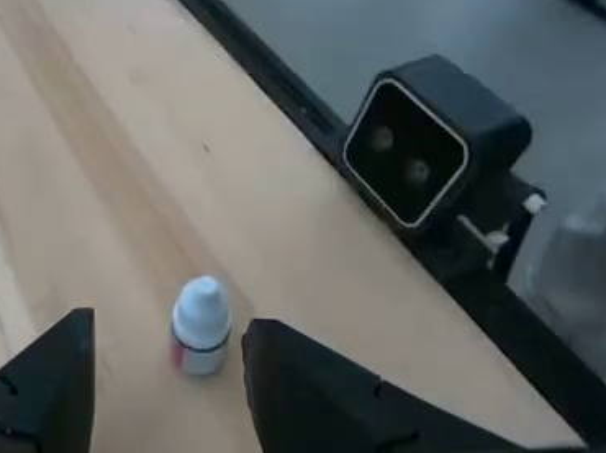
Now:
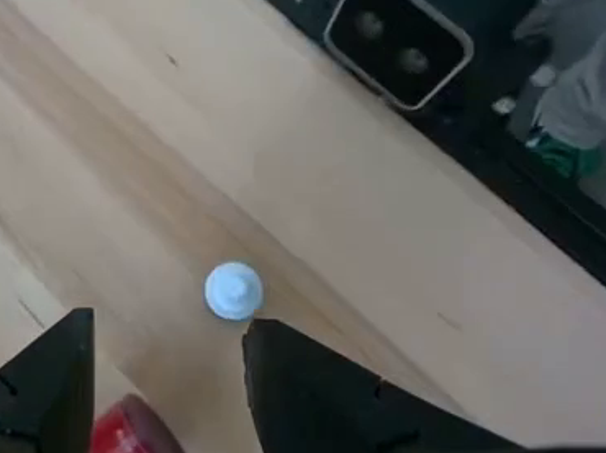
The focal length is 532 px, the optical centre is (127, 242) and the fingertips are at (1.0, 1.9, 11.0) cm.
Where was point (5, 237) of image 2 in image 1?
[2, 242]
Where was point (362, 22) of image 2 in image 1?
[376, 136]
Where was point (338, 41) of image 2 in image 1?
[353, 159]
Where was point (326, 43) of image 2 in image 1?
[343, 164]
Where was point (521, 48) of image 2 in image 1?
[513, 179]
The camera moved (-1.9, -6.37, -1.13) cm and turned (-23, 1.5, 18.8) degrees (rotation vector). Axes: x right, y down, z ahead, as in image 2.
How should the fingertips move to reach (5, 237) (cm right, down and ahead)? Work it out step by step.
Same point in image 1: (2, 242)
Lens distortion: small
With the camera's turn undone = (2, 242) rotated by (23, -1.5, -18.8) degrees = (-51, 68)
Parallax in y = 68 − 237 = -169 px
Pixels from centre = 68 − 242 = -174 px
Depth = (focal length × move down − pixels from centre × move ahead) / parallax = (532 × (-6.37) − (-174) × (-1.13)) / (-169) = (-3388.84 − 196.62) / (-169) = -3585.46 / (-169) = 21.2 cm
Right of the camera = (x − centre x) × depth / focal length = (5 − 127) × 21.2 / 532 = -4.9 cm
Down from the camera = (y − centre y) × depth / focal length = (237 − 242) × 21.2 / 532 = -0.2 cm
From the fingertips = (right, down, depth) − fingertips = (-4.9, -0.2, 21.2) − (1.0, 1.9, 11.0) = (-5.9, -2.1, 10.2) cm
Is that point where the fingertips would close? no
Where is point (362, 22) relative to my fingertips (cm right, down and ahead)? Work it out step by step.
Same point in image 1: (376, 136)
Lens distortion: small
With the camera's turn undone = (376, 136) rotated by (23, -1.5, -18.8) degrees = (316, -210)
Parallax in y = -210 − 22 = -232 px
Pixels from centre = -210 − 242 = -452 px
Depth = (focal length × move down − pixels from centre × move ahead) / parallax = (532 × (-6.37) − (-452) × (-1.13)) / (-232) = (-3388.84 − 510.76) / (-232) = -3899.6 / (-232) = 16.8 cm
Right of the camera = (x − centre x) × depth / focal length = (362 − 127) × 16.8 / 532 = 7.4 cm
Down from the camera = (y − centre y) × depth / focal length = (22 − 242) × 16.8 / 532 = -6.9 cm
From the fingertips = (right, down, depth) − fingertips = (7.4, -6.9, 16.8) − (1.0, 1.9, 11.0) = (6.4, -8.8, 5.8) cm
Is that point where the fingertips would close? no
